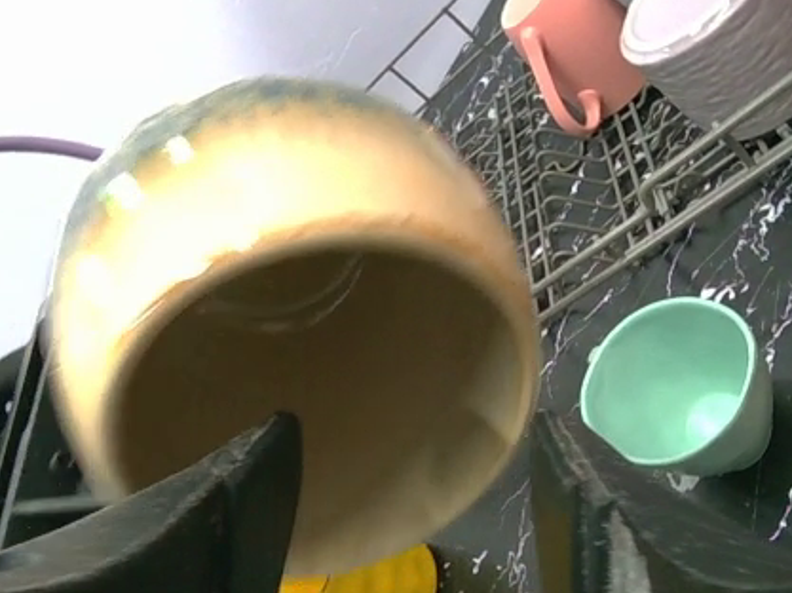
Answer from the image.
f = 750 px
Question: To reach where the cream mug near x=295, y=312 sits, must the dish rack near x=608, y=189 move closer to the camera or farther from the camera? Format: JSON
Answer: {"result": "closer"}

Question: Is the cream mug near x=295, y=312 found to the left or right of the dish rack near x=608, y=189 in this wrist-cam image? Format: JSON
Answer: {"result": "left"}

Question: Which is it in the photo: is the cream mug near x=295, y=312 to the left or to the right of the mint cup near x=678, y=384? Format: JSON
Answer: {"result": "left"}

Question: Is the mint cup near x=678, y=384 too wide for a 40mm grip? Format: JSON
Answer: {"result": true}

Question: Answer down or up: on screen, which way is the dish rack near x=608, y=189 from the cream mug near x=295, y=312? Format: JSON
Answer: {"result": "up"}

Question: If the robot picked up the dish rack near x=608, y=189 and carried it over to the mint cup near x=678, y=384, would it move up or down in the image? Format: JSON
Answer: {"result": "down"}

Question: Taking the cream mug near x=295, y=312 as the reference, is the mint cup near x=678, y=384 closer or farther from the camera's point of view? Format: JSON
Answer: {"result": "farther"}

